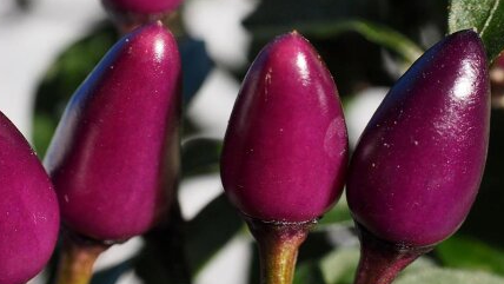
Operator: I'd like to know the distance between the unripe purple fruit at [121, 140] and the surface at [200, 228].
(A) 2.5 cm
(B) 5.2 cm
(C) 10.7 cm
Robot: B
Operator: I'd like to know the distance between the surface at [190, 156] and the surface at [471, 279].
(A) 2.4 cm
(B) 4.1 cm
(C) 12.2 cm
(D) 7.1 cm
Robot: B
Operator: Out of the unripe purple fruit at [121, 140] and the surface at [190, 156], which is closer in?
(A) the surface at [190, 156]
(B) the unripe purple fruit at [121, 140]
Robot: B
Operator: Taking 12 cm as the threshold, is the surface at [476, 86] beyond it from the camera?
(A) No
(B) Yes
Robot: B
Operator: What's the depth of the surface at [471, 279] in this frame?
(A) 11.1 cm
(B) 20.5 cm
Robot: B
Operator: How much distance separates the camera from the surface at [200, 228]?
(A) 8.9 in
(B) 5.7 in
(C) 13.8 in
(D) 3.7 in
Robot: A
